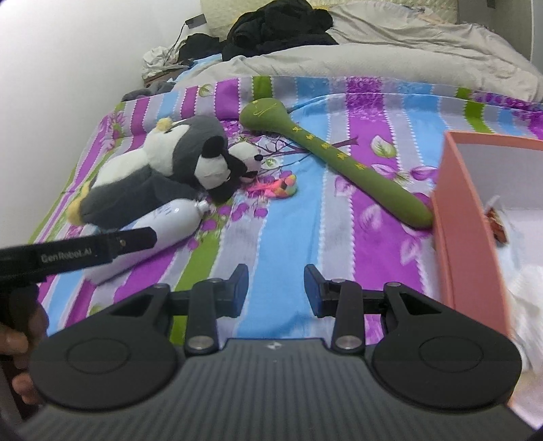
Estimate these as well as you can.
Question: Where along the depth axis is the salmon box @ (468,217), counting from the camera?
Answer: Around 6 inches.

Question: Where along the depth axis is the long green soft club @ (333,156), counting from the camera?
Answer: Around 15 inches.

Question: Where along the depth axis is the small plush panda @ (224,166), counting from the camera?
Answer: Around 15 inches.

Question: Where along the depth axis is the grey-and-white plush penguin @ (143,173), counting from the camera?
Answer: Around 15 inches.

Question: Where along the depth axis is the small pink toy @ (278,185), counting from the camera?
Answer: Around 14 inches.

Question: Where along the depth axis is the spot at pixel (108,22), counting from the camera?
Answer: Around 41 inches.

